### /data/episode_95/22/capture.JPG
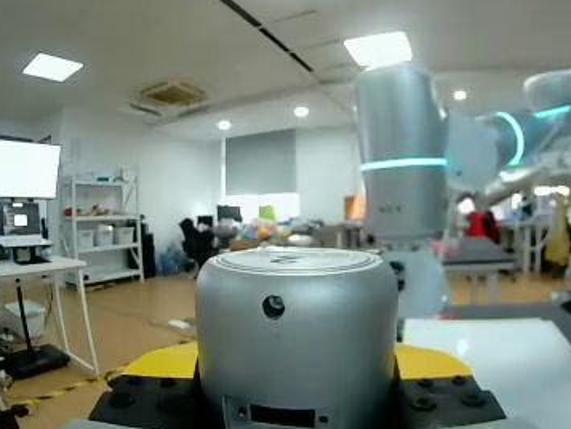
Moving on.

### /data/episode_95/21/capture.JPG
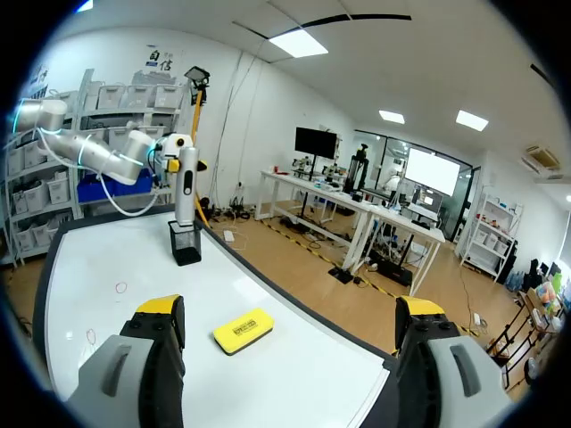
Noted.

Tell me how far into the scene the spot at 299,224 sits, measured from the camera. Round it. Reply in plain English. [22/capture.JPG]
Roughly 5.2 m.
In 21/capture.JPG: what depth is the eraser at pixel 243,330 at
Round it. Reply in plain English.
That's 0.3 m.
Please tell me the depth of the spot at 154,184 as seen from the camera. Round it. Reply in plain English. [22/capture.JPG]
It's 5.4 m away.
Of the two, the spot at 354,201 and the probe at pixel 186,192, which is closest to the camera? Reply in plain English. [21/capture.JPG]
Should be the probe at pixel 186,192.
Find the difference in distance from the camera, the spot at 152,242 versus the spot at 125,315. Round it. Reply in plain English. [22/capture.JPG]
About 2.2 m further away.
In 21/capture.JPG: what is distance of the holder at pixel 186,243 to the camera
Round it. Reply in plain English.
Somewhere near 0.4 m.
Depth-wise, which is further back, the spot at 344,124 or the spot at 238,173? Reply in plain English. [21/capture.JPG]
The spot at 344,124, it's more distant.
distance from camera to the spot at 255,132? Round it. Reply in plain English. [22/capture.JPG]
Looks like 5.9 m.
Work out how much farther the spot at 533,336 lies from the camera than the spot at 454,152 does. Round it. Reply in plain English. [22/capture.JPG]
0.1 m more distance.
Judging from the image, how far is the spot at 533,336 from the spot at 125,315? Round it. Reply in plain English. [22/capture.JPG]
Best guess: 3.4 m.
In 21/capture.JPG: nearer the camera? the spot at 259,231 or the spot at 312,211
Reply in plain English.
Pretty sure it's the spot at 259,231.
